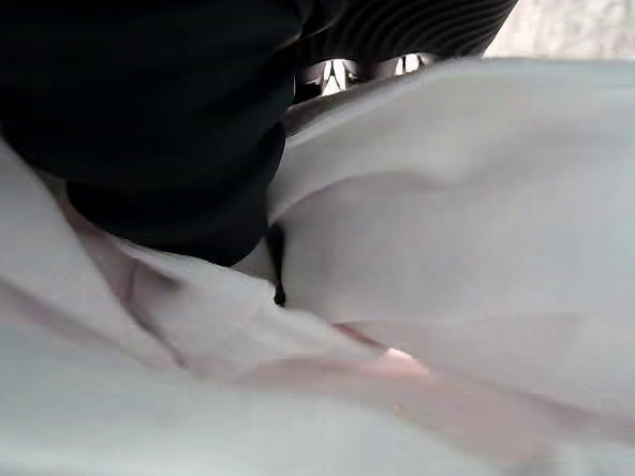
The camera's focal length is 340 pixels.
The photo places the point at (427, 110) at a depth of 8 cm.
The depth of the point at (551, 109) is 8 cm.
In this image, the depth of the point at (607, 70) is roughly 8 cm.
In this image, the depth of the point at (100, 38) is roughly 4 cm.
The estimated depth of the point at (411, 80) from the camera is 7 cm.
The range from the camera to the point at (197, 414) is 7 cm.
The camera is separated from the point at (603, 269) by 9 cm.
